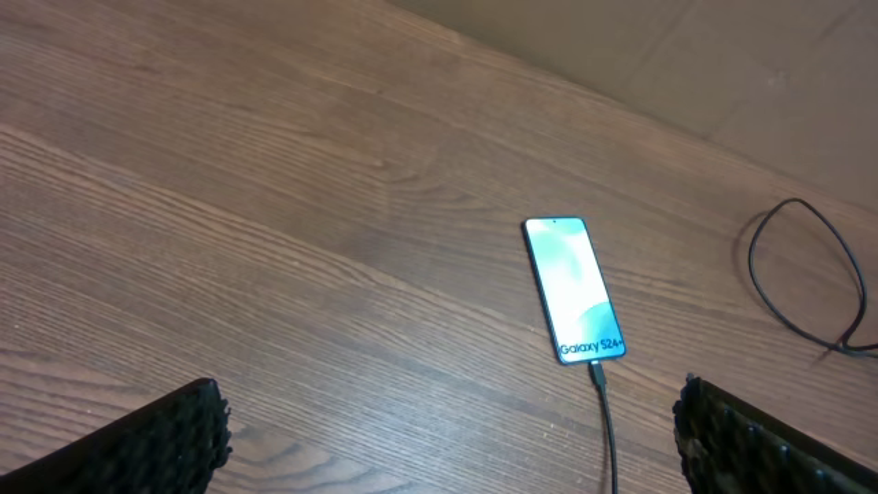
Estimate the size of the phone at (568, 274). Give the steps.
Actual size ~ 15.5 cm
Opposite edges: (552, 218), (594, 360)
Apparent size = sqrt((594 - 552)**2 + (360 - 218)**2) = 148 px
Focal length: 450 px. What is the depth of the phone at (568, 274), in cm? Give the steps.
Depth = focal length * actual size / apparent size = 450 * 15.5 / 148 = 47.1 cm
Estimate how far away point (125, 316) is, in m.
0.353
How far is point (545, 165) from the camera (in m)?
0.537
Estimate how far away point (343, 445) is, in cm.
35.0
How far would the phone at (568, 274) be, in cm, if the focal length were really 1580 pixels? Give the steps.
Depth = focal length * actual size / apparent size = 1580 * 15.5 / 148 = 165.5 cm
